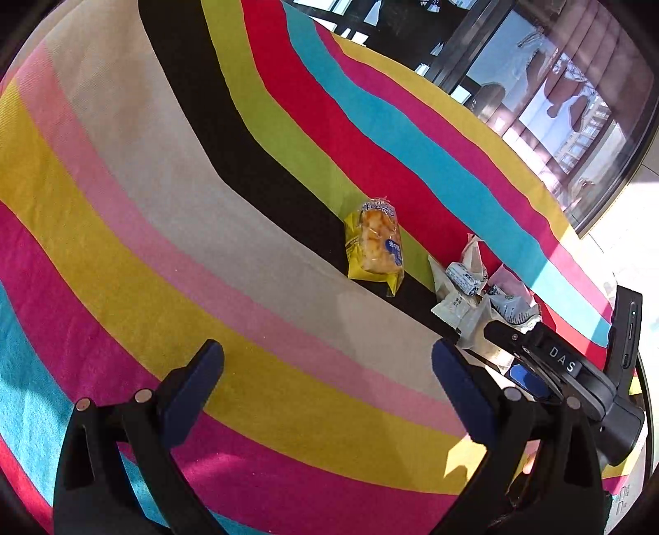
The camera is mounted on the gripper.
depth from camera for point (208, 205)
Answer in a sentence. Point (208, 205) has a depth from the camera of 0.154 m.
Quick one: depth of point (147, 393)? Answer in a sentence. The distance between the lens and point (147, 393) is 0.062 m.
Is point (302, 339) located more distant from the camera compared to point (237, 226)? (Y/N) N.
distance from camera to point (141, 182)? Answer in a sentence. Point (141, 182) appears at a camera distance of 0.118 m.
Point (156, 94) is how far from the camera? Answer in a sentence. Seen from the camera, point (156, 94) lies at a depth of 0.095 m.
How long would a straight line from point (261, 421) to point (156, 94) be? Answer in a sentence. The distance from point (261, 421) to point (156, 94) is 0.187 m.
Does the gap between the lens and point (261, 421) exceed 0.05 m? (Y/N) Y.
From point (302, 339), how far is point (208, 205)? Answer in a sentence. Point (208, 205) lies at a distance from point (302, 339) of about 0.107 m.
